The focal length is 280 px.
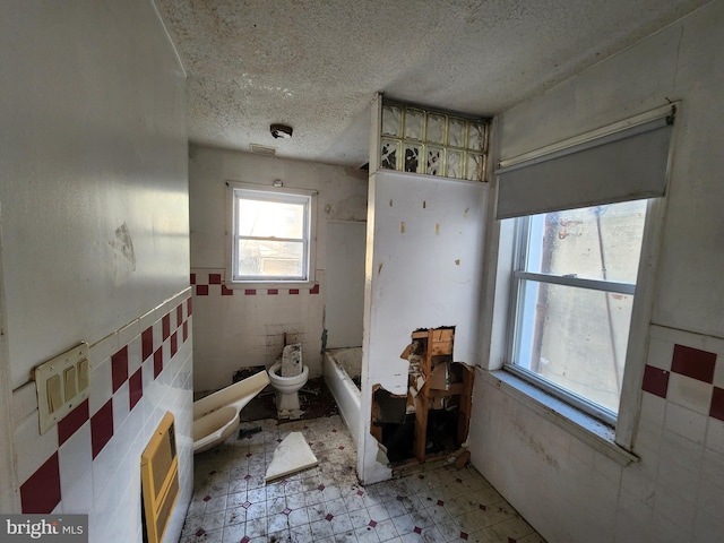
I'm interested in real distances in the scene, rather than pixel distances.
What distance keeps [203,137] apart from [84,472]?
2352 millimetres

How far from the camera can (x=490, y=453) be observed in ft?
5.76

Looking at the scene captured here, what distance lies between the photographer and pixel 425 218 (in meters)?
1.71

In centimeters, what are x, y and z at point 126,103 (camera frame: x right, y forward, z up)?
(-65, 77, 46)

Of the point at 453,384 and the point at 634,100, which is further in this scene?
the point at 453,384

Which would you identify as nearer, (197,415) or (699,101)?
(699,101)

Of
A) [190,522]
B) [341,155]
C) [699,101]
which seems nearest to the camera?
[699,101]

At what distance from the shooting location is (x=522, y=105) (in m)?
1.58

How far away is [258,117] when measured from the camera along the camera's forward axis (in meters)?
1.88

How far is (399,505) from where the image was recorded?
1589 millimetres

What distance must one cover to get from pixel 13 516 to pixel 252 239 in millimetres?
2476

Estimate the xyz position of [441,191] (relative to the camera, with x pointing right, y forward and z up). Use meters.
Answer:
(0.49, 1.73, 0.49)

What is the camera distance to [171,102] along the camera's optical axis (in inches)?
45.3

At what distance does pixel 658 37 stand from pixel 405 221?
1.20 metres

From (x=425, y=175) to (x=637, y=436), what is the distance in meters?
1.52

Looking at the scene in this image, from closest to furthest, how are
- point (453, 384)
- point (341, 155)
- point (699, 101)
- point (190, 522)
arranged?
point (699, 101) → point (190, 522) → point (453, 384) → point (341, 155)

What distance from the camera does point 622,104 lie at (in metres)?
1.15

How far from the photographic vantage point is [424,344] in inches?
71.0

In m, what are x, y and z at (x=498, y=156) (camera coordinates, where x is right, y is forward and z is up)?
(0.85, 1.73, 0.71)

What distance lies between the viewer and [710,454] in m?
0.91

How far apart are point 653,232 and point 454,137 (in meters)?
1.11

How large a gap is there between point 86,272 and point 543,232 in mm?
1960

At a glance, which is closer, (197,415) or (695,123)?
(695,123)
